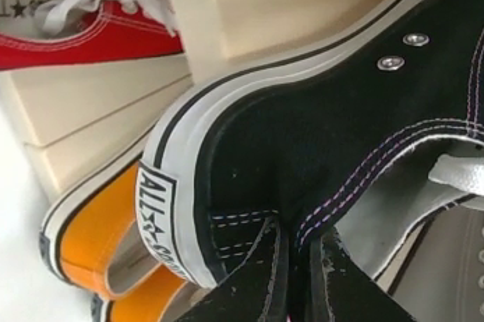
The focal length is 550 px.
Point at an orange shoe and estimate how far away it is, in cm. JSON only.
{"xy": [91, 247], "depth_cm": 33.4}
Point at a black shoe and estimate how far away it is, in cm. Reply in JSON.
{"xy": [407, 116], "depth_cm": 15.7}
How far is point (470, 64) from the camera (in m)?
0.178
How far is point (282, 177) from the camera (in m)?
0.141
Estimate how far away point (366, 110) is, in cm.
15.5
